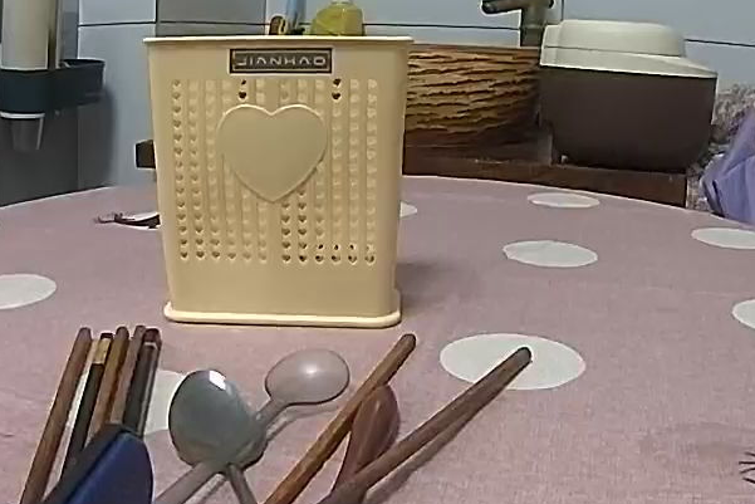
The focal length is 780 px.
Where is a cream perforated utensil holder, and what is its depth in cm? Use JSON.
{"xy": [279, 136], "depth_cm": 38.7}
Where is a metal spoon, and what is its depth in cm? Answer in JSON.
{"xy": [216, 430], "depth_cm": 27.0}
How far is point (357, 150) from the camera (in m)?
0.393
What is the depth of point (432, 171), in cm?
101.4
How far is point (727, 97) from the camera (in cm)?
112.5
